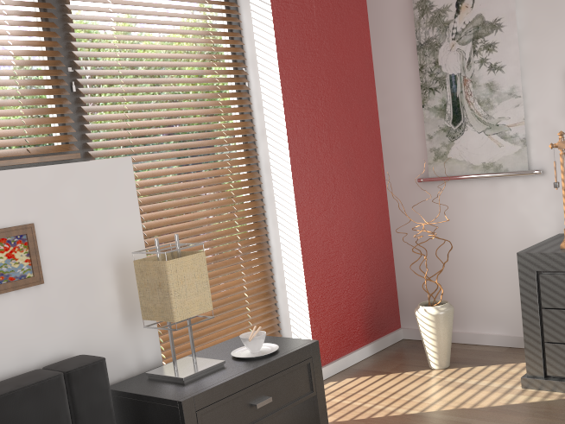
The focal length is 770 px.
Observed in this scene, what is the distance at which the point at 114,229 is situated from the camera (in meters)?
2.79

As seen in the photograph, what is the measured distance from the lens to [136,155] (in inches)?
128

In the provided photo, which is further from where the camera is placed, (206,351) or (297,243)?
(297,243)

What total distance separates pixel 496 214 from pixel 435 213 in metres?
0.35

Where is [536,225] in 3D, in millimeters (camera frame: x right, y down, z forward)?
(1266, 67, 3738)

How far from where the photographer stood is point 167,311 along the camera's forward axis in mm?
2606

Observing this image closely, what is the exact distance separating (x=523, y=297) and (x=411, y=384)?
69 centimetres

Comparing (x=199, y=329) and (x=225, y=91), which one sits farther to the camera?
(x=225, y=91)

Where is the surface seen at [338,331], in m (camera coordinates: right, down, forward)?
(0.29, 0.61, 3.91)

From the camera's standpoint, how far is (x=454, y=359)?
3.83 m

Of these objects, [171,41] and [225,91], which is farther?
[225,91]

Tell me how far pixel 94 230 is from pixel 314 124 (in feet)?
4.79

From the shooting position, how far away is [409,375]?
12.1 ft

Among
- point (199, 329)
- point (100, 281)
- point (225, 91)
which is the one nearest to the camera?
point (100, 281)

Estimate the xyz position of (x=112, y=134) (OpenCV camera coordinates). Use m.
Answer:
(-0.68, -0.31, 3.14)

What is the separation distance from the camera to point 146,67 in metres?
3.36

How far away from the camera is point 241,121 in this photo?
12.3 ft

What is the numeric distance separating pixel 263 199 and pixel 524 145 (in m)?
1.32

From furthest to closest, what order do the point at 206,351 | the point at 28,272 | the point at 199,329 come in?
1. the point at 199,329
2. the point at 206,351
3. the point at 28,272

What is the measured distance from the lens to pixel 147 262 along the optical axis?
8.65 ft

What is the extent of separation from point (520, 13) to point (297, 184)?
1.35 metres

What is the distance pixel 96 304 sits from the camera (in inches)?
107

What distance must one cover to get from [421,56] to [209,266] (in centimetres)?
158
